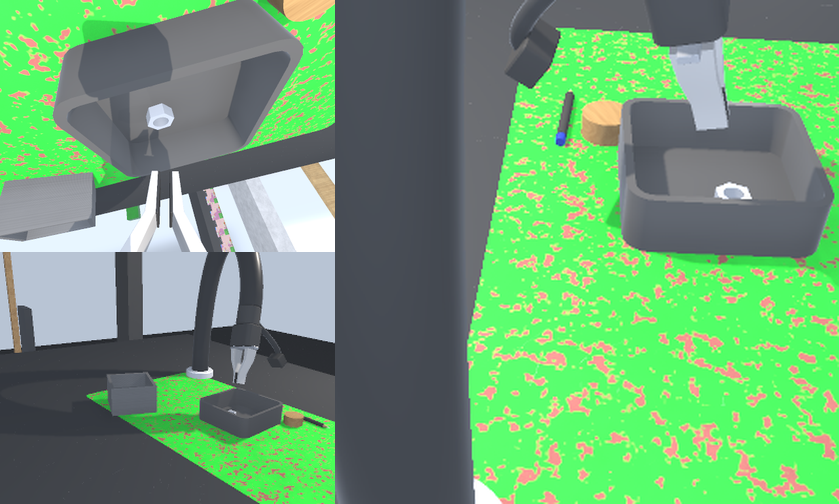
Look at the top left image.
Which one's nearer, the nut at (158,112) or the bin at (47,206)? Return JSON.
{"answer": "nut"}
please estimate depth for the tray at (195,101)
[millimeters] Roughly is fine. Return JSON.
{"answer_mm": 184}
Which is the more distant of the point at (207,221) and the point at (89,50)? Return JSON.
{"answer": "point at (207,221)"}
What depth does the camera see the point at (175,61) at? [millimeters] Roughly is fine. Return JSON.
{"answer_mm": 89}
